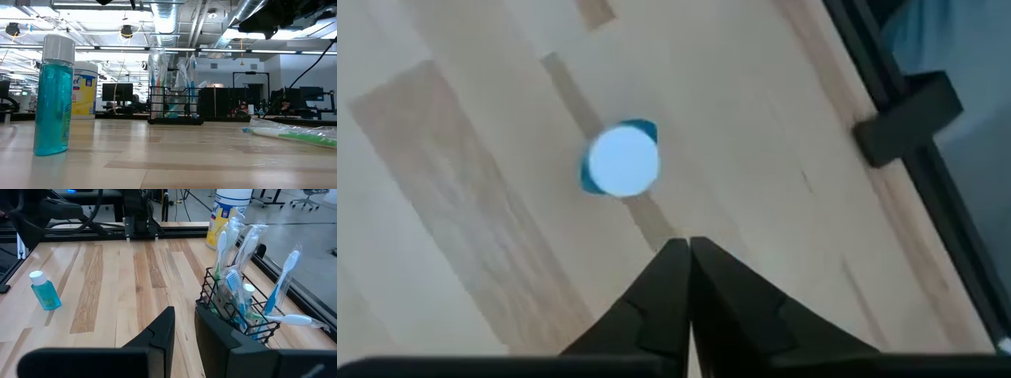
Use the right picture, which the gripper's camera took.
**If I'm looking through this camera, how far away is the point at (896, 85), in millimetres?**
260 millimetres

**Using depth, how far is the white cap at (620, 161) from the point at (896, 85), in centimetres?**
18.3 centimetres

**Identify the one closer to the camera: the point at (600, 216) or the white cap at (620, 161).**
the white cap at (620, 161)

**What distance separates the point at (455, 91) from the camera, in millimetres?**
221 millimetres

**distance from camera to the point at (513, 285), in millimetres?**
237 millimetres

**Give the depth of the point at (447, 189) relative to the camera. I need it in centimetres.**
22.6 centimetres

